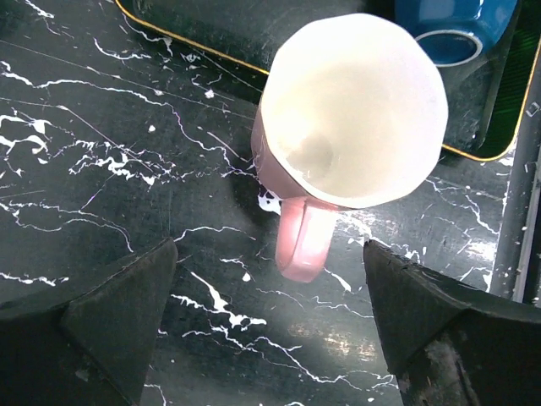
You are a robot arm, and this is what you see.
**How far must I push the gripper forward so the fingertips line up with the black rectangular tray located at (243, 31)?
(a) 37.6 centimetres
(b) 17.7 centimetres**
(b) 17.7 centimetres

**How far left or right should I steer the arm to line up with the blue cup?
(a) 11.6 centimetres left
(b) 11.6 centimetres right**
(b) 11.6 centimetres right

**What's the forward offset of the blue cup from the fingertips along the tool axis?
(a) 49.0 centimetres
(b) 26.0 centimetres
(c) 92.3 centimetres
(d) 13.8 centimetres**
(d) 13.8 centimetres

